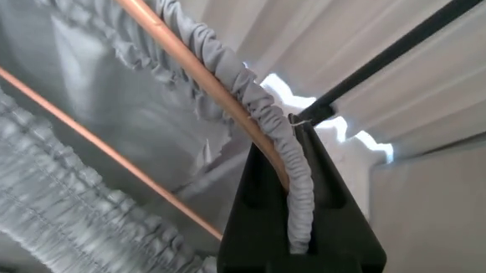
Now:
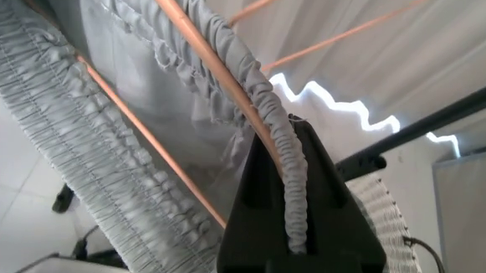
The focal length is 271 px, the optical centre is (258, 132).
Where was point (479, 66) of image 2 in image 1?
[414, 77]
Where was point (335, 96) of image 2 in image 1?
[293, 90]
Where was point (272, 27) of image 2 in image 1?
[242, 12]
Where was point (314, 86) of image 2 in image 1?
[274, 79]
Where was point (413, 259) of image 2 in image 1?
hidden
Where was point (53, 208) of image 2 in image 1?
out of view
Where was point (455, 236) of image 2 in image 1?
[383, 231]
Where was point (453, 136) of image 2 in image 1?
[389, 145]
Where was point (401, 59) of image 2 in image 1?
[352, 62]
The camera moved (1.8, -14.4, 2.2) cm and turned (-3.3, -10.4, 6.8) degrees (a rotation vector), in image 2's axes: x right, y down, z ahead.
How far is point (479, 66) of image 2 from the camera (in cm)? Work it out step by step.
Match in image 1: (414, 77)
Lens distortion: too large to triangulate
Depth by eye ≈ 96.9 cm
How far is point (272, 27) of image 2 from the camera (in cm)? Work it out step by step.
Match in image 1: (242, 12)
Lens distortion: small
With the camera's turn undone = (242, 12) rotated by (3.3, 10.4, -6.8) degrees = (276, -7)
Parallax in y = -7 - 27 = -34 px
Pixels from centre = -7 - 132 = -139 px
Depth = (focal length * move down - pixels from centre * move ahead) / parallax = (271 * (-14.4) - (-139) * 2.2) / (-34) = (-3902.4 - (-305.8)) / (-34) = -3596.6 / (-34) = 105.8 cm
